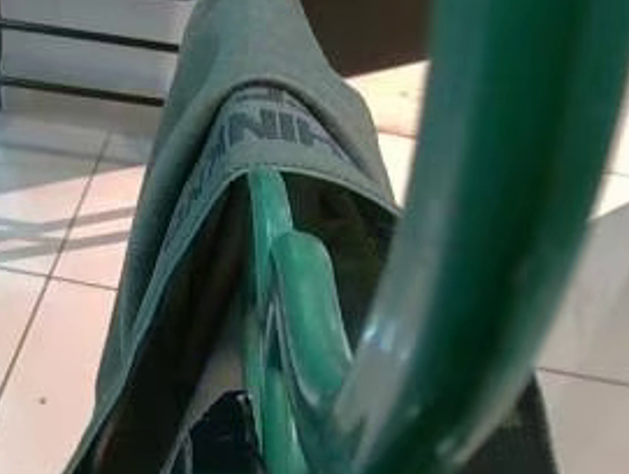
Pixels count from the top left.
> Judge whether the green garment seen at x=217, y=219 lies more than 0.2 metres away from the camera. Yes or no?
no
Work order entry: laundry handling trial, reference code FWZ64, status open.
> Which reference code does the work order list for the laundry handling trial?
The work order lists the reference code FWZ64.
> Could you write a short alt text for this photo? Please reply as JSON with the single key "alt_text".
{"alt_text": "Close-up of green gripper parts by the opening of a grey-green piece of fabric, above a sunlit tiled floor"}
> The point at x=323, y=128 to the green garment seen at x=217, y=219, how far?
0.032 metres
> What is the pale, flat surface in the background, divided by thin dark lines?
A tiled floor
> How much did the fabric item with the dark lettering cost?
Can't tell from the photo
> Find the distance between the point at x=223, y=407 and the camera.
0.089 metres
